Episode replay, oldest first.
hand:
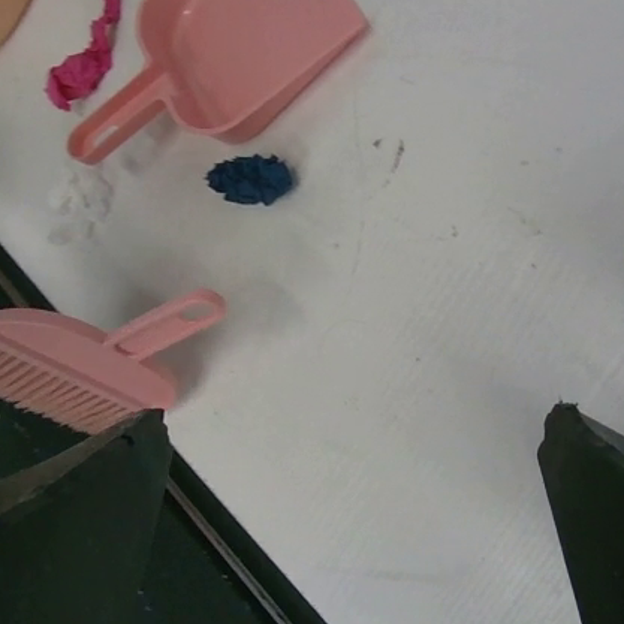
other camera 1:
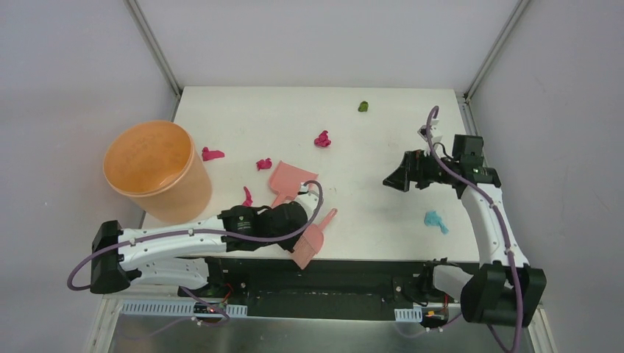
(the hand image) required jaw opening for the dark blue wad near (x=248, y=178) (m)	0.028
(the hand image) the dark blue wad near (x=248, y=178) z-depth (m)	0.383
